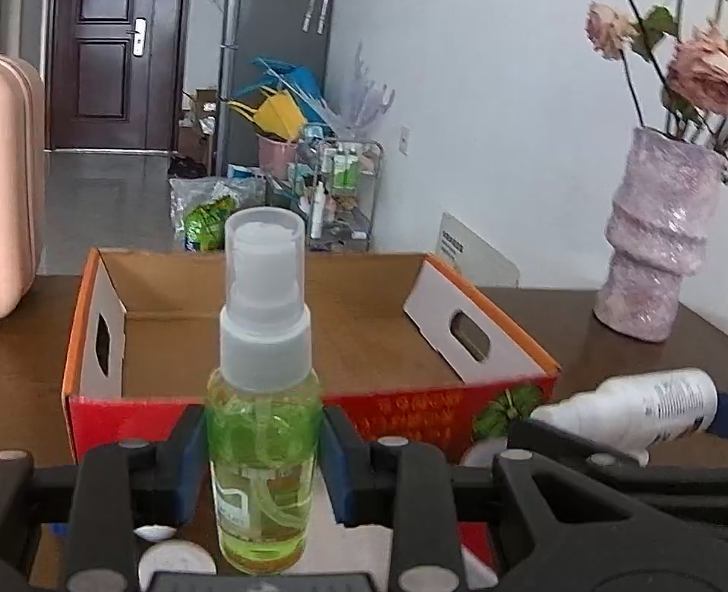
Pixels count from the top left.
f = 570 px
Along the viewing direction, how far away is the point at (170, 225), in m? 3.000 meters.
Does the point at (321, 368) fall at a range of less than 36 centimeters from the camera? No.
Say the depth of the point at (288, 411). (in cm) 12.6 centimeters.
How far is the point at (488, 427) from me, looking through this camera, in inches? 15.3 inches.
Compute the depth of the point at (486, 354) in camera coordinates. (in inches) 18.6 inches.
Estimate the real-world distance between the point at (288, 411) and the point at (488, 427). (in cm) 28.9 centimeters.
